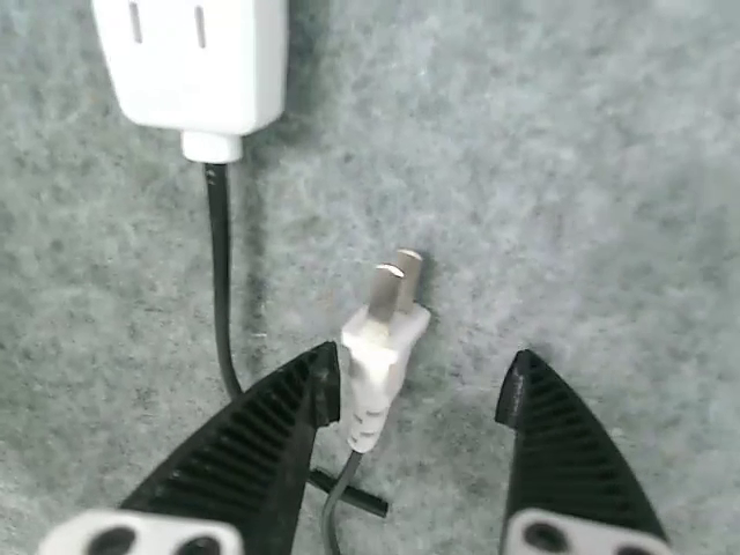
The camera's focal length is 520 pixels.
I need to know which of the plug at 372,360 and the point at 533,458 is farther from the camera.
The plug at 372,360
